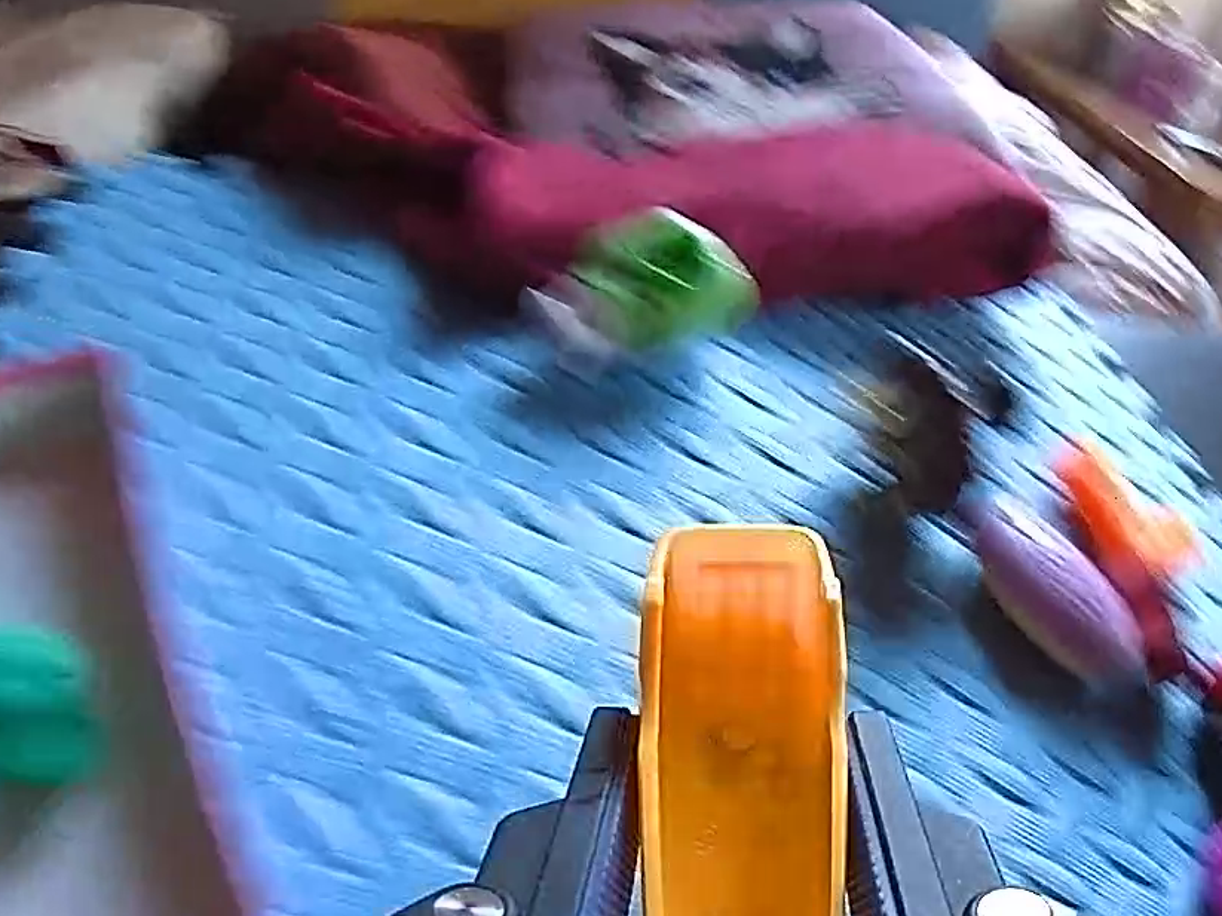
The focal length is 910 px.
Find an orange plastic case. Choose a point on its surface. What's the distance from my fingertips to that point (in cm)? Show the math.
Where the fingertips would meet: at (731, 731), depth ≈ 13.1 cm
Orange plastic case: at (741, 780), depth ≈ 9.4 cm
Forward = object depth - fingertip depth = 9.4 - 13.1 = -3.7 cm
Right of the fingertips ≈ 0.1 cm
Down from the fingertips ≈ -0.4 cm
Total distance = √(forward² + right² + down²) = √((-3.7)² + 0.1² + (-0.4)²) = 3.7 cm
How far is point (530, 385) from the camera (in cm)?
31.8
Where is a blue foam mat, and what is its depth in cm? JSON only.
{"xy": [385, 524], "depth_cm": 25.2}
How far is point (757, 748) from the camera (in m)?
0.095
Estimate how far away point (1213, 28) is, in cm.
133.4
